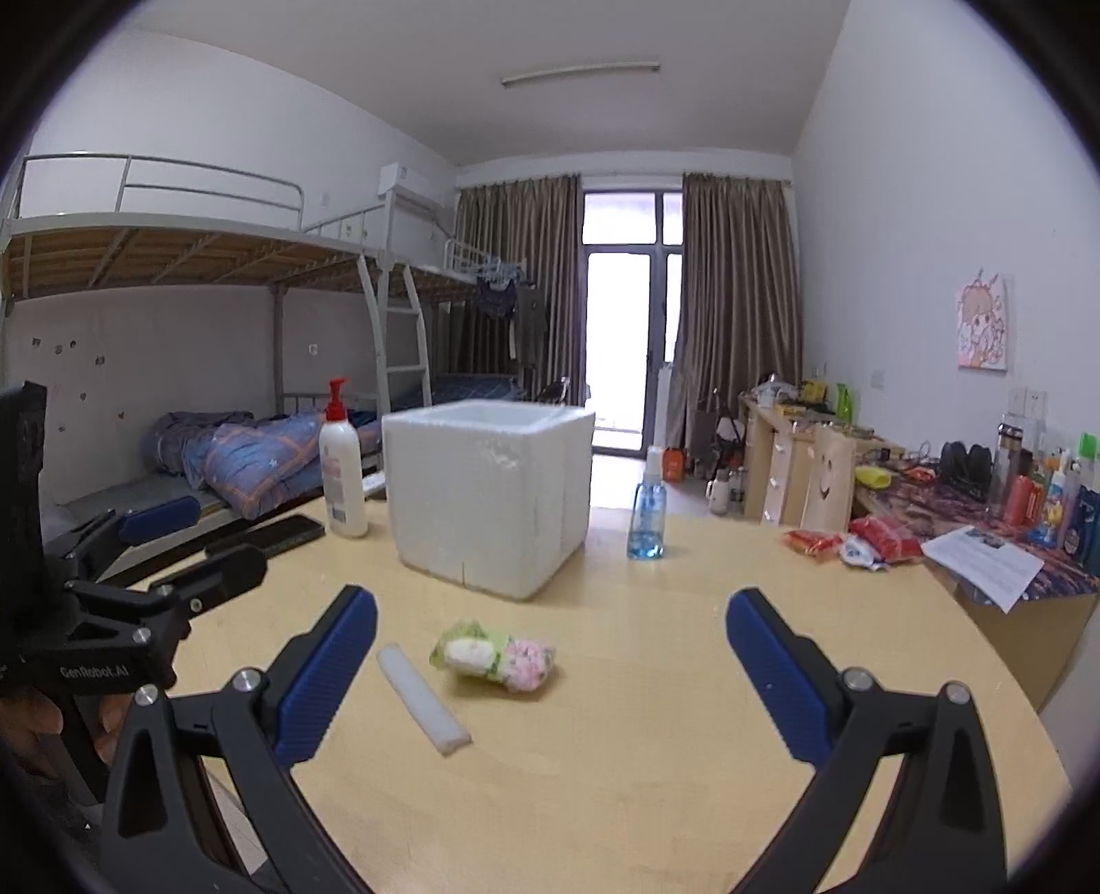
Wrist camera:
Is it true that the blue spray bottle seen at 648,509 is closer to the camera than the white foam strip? no
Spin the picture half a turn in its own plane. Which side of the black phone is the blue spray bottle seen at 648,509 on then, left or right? left
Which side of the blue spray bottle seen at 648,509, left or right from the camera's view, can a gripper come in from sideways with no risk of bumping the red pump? right
